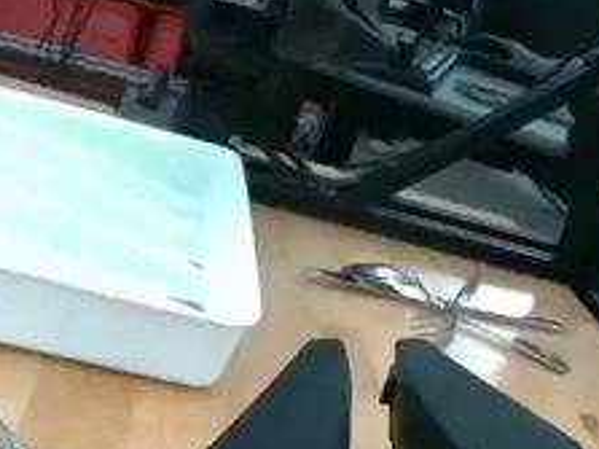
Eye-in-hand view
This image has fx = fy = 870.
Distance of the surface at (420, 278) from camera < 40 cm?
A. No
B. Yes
A

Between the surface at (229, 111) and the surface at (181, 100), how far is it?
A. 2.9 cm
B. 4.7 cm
B

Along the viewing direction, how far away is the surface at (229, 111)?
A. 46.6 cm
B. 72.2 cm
B

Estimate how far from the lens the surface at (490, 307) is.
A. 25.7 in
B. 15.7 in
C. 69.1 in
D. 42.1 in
A

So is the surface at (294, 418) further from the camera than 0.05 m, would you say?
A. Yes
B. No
A

